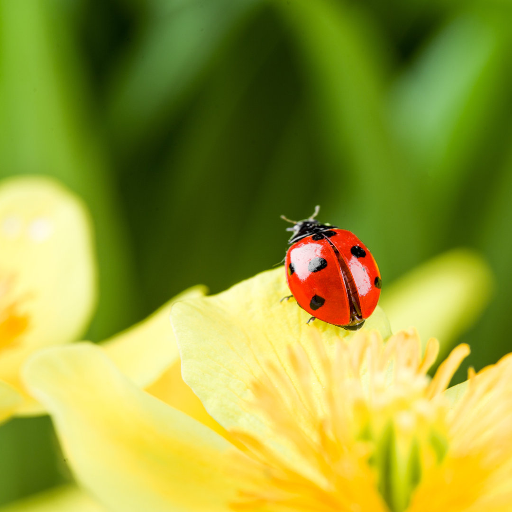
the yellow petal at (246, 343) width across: 1.2 cm
